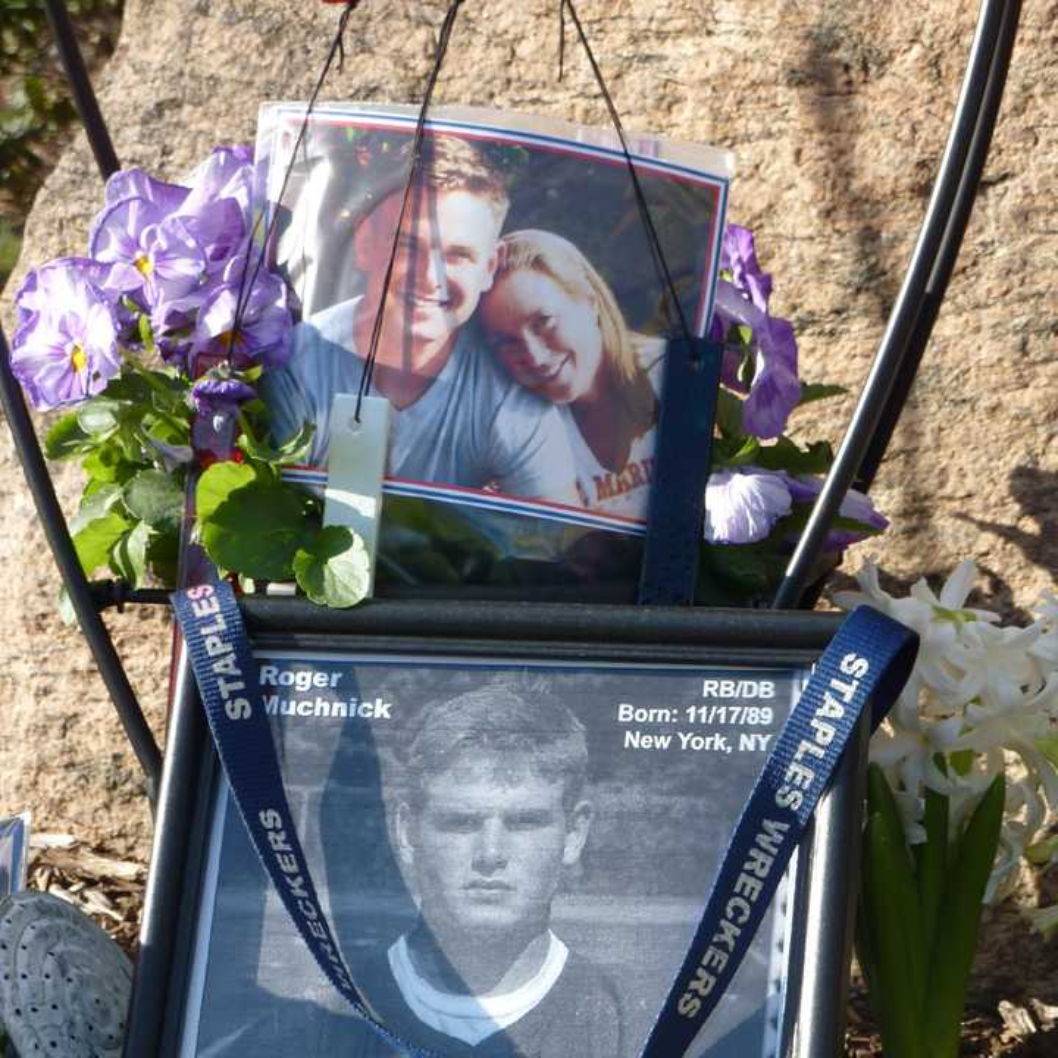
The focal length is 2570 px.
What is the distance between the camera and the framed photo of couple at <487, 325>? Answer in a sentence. The z-distance from the camera to the framed photo of couple at <487, 325> is 91.1 centimetres.
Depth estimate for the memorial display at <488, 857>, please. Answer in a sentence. Looking through the camera, the memorial display at <488, 857> is about 85.7 centimetres away.
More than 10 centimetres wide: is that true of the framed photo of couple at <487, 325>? yep
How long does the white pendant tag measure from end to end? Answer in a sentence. At full length, the white pendant tag measures close to 7.0 centimetres.
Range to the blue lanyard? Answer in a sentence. The z-distance from the camera to the blue lanyard is 82.6 centimetres.
